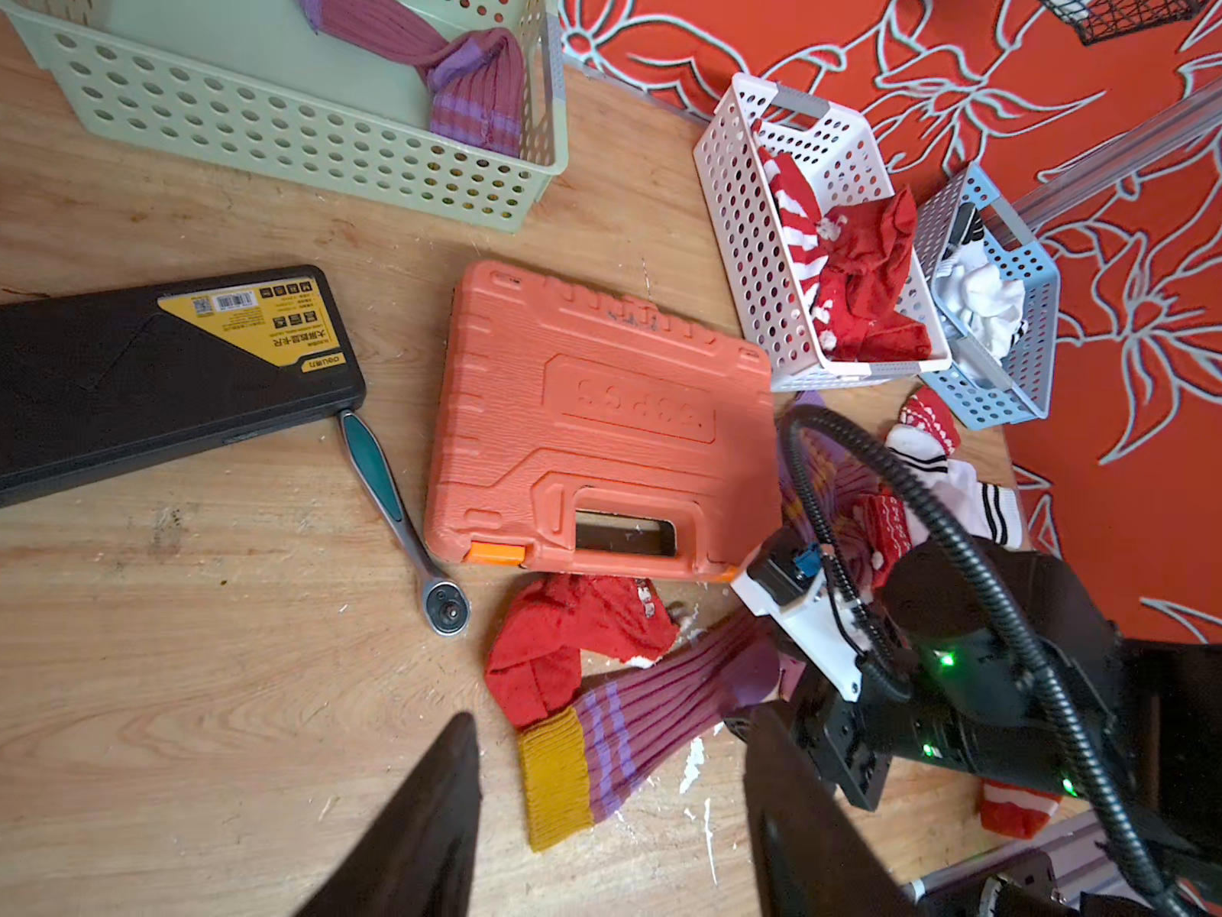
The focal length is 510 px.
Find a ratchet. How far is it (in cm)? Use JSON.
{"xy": [399, 510], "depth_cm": 32.4}
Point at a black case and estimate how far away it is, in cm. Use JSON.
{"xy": [90, 380], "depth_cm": 26.1}
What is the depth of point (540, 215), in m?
0.447
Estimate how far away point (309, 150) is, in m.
0.330
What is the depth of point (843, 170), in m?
0.615
